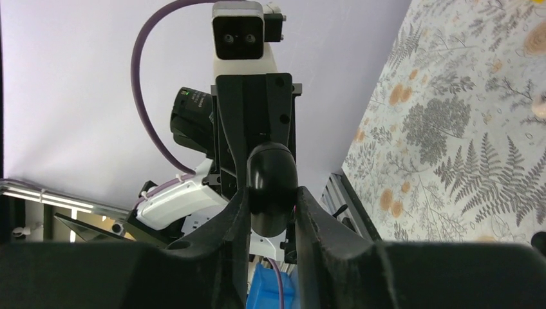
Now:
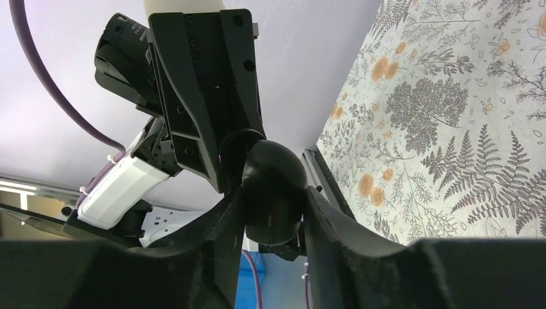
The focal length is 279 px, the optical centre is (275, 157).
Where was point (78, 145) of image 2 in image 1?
[130, 169]
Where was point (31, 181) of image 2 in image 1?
[89, 200]
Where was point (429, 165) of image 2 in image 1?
[440, 174]
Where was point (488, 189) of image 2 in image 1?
[491, 189]
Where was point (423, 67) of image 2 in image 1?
[433, 89]
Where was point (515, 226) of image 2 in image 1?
[515, 219]
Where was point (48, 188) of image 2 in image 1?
[103, 207]
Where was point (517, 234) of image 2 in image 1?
[518, 226]
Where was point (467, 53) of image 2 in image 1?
[468, 74]
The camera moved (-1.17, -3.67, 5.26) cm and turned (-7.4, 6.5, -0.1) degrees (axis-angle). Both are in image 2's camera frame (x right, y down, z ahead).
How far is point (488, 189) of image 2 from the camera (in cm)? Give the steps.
Same point in image 1: (491, 189)
Lens distortion: small
Corrected for the turn = (491, 189) rotated by (7.4, -6.5, 0.1) degrees = (443, 152)
Shift in x = 443 - 488 = -45 px
Pixels from centre = 443 - 275 = 168 px
Depth = (focal length * move right - pixels from centre * move ahead) / shift = (279 * (-1.17) - 168 * 5.26) / (-45) = (-326.43 - 883.68) / (-45) = -1210.11 / (-45) = 26.9 cm
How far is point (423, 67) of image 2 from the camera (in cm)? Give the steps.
Same point in image 1: (433, 89)
Lens distortion: small
Corrected for the turn = (433, 89) rotated by (7.4, -6.5, 0.1) degrees = (399, 55)
Shift in x = 399 - 423 = -24 px
Pixels from centre = 399 - 275 = 124 px
Depth = (focal length * move right - pixels from centre * move ahead) / shift = (279 * (-1.17) - 124 * 5.26) / (-24) = (-326.43 - 652.24) / (-24) = -978.67 / (-24) = 40.8 cm
